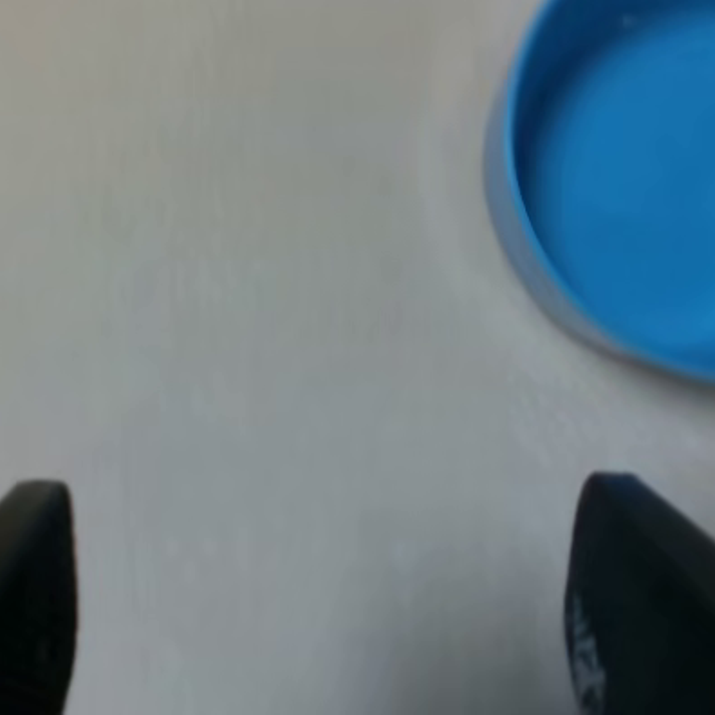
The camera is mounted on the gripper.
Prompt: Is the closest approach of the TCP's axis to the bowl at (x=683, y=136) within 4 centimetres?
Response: Nope.

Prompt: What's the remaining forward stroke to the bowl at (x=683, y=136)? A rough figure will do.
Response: Still 20 centimetres.

